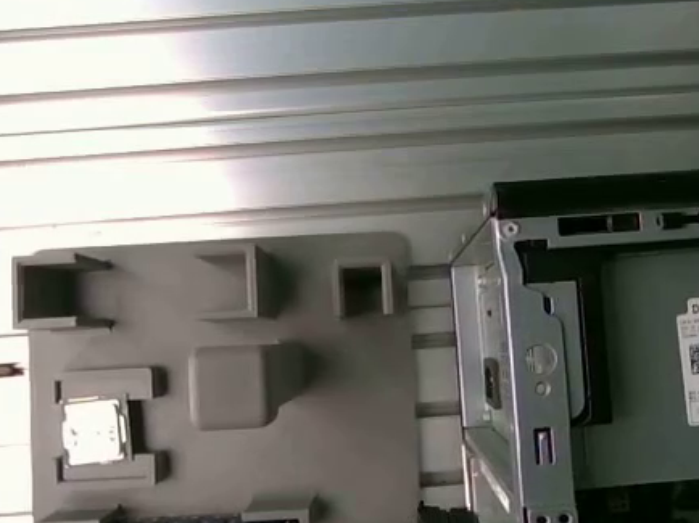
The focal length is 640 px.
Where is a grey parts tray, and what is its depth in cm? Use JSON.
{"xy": [231, 380], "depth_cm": 22.3}
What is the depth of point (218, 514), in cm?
35.7
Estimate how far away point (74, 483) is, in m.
0.345
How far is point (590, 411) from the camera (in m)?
0.200
